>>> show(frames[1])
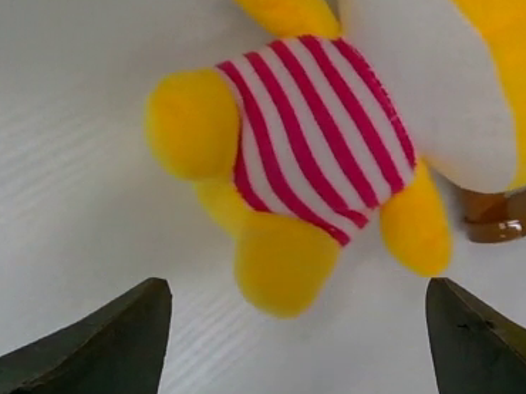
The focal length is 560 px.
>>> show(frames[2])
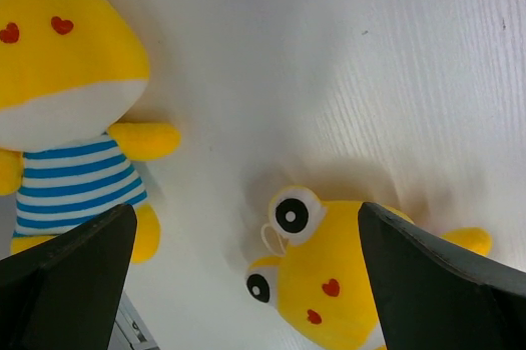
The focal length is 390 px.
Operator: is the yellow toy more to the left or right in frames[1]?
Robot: Right
